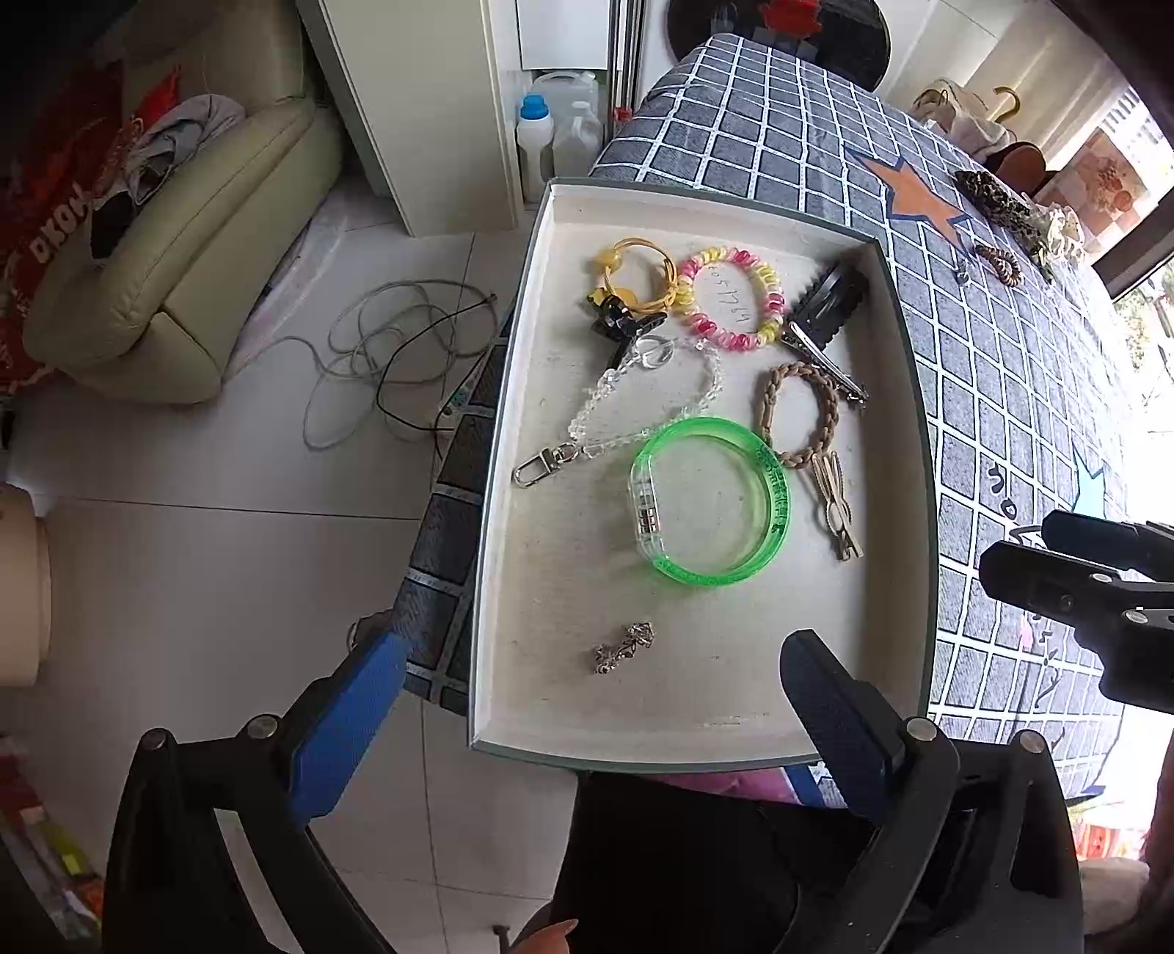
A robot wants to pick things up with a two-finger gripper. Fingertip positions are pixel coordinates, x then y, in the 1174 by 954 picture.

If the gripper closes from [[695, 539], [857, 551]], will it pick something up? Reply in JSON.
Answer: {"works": false, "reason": "blocked"}

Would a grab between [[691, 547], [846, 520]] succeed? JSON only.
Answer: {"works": false, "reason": "slips"}

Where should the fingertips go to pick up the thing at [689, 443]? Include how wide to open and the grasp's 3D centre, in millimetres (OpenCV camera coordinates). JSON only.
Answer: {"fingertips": [[651, 429], [758, 582]], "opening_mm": 90, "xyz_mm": [54, 2, 209]}

